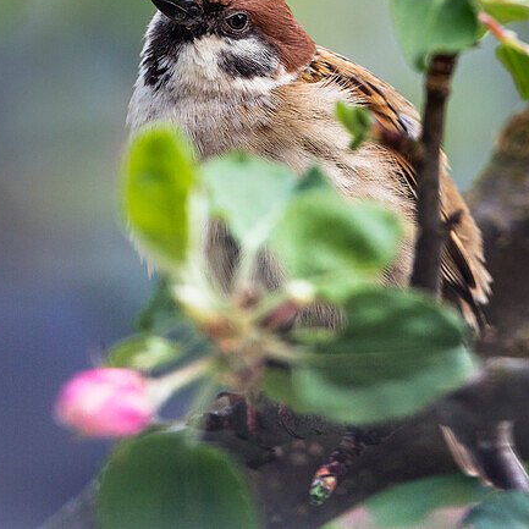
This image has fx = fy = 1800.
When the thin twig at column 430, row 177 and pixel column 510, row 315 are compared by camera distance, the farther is pixel column 510, row 315.
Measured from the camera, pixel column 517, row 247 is 0.538 meters away.
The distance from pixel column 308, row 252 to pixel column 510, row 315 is 0.191 meters.
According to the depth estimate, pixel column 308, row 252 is 0.351 meters from the camera.
